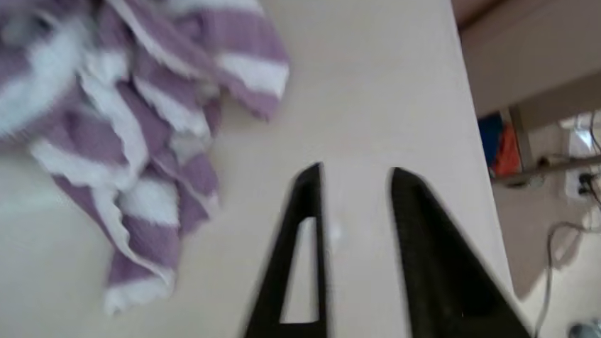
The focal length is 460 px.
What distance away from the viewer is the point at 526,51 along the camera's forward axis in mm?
727

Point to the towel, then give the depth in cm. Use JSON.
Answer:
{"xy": [84, 67], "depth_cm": 24.0}

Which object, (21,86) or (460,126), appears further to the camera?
(460,126)

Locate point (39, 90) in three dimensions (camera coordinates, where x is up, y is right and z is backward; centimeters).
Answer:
(3.7, -12.5, -22.9)

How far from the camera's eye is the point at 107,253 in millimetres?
281

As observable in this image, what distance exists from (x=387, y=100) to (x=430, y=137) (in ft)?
0.145

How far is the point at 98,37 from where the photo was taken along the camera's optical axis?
0.787 ft

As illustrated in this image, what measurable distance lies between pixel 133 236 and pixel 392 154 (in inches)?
7.34

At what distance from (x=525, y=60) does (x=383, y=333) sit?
1.930ft

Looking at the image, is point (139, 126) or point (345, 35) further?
point (345, 35)

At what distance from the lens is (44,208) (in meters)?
0.277

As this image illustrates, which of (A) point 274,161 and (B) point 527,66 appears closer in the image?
(A) point 274,161

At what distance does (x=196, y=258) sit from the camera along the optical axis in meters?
0.295

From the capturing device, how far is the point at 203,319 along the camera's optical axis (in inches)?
11.42

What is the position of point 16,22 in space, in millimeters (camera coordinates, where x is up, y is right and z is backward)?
(70, -135, -230)

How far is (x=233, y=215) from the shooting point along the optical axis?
0.304 meters

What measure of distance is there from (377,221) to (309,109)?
0.308 ft

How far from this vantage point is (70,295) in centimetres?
27.4
